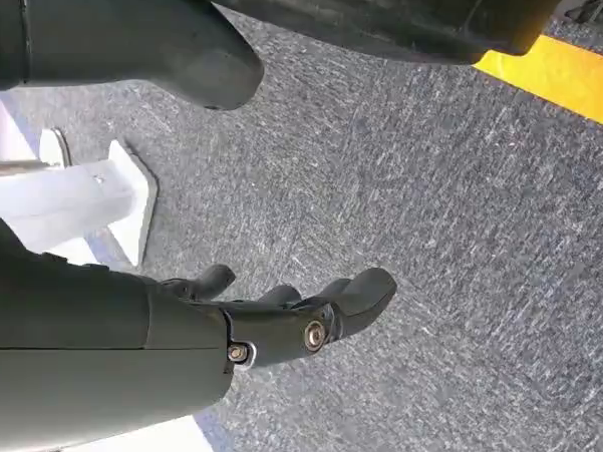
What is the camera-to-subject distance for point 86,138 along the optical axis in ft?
6.042

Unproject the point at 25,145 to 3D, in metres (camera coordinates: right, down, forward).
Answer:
(-1.690, -0.492, 2.550)

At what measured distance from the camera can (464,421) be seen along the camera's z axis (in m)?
0.914

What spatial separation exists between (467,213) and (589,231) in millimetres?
187

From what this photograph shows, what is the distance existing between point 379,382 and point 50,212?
3.789 ft

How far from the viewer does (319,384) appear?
118.8 centimetres

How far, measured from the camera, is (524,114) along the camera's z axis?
0.710 meters

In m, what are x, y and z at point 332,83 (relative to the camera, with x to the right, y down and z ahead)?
(0.065, -0.303, 0.932)

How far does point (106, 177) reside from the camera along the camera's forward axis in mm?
1609

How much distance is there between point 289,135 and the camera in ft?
3.430

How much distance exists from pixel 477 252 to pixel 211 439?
1.377m

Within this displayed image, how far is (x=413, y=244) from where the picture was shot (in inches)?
35.16

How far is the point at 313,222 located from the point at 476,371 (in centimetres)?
47.2

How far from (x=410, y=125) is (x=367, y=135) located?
0.319 ft

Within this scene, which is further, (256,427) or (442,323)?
(256,427)

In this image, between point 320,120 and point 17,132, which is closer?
point 320,120

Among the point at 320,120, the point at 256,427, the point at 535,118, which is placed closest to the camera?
the point at 535,118

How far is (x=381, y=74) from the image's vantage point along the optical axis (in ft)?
2.803

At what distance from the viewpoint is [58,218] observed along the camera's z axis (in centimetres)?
141.7

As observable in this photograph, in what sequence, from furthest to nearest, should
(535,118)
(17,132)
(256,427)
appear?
(17,132), (256,427), (535,118)

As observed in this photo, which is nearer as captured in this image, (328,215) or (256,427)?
(328,215)

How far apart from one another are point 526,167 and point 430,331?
1.243 feet

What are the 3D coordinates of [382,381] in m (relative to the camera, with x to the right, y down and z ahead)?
(0.191, 0.369, 1.033)
